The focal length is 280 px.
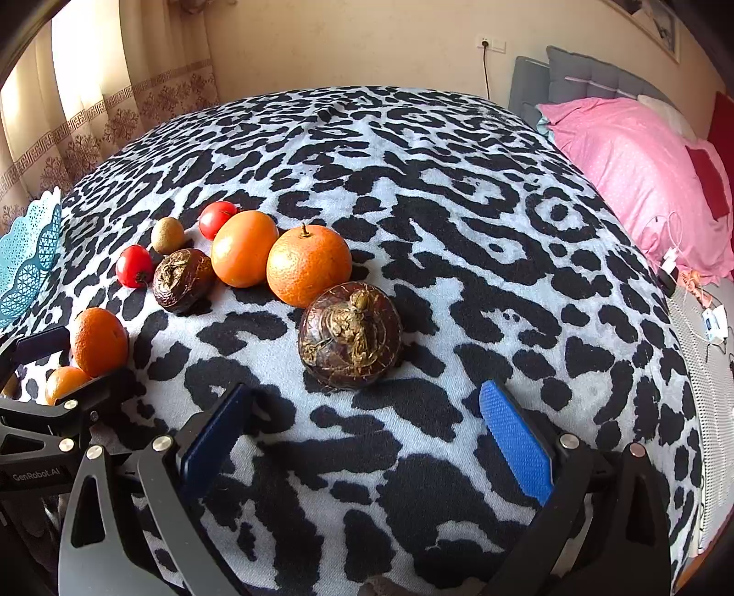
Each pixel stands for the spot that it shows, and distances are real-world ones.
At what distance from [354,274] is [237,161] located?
0.188m

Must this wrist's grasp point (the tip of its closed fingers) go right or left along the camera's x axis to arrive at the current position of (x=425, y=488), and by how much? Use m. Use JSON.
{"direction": "right", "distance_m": 0.022}

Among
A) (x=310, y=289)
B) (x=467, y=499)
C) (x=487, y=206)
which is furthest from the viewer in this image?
(x=487, y=206)

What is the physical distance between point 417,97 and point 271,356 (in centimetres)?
42.5

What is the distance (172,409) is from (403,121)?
33.3 centimetres

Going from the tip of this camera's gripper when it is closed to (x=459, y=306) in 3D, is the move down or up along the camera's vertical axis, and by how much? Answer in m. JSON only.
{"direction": "up", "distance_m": 0.034}

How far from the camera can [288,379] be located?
0.377ft

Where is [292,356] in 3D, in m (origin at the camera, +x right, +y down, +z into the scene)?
(-0.032, 0.024, 0.121)

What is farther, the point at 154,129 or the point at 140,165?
the point at 154,129

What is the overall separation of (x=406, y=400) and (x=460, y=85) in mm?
1688

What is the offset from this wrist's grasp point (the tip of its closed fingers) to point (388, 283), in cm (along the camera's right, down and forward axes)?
(1.1, -4.6, 1.3)

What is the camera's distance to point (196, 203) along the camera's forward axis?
0.641 feet

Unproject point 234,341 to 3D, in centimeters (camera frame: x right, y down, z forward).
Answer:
(-6.3, 1.9, 12.5)

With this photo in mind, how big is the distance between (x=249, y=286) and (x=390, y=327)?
8.3 cm

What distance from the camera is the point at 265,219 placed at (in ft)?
0.439

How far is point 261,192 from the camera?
0.194 metres

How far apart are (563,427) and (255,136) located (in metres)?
0.360

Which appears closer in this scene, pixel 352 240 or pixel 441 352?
pixel 441 352

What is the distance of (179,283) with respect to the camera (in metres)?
0.124

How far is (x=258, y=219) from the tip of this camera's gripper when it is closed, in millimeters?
96

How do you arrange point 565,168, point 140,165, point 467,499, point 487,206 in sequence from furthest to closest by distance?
point 140,165, point 565,168, point 487,206, point 467,499

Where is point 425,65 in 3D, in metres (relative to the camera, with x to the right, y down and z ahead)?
(0.326, -1.267, 1.084)

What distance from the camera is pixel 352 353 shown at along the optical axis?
0.331 ft

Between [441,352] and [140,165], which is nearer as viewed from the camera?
[441,352]

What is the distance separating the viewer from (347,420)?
10.5cm

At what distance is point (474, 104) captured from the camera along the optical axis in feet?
1.085

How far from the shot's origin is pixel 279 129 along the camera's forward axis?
26.7 cm
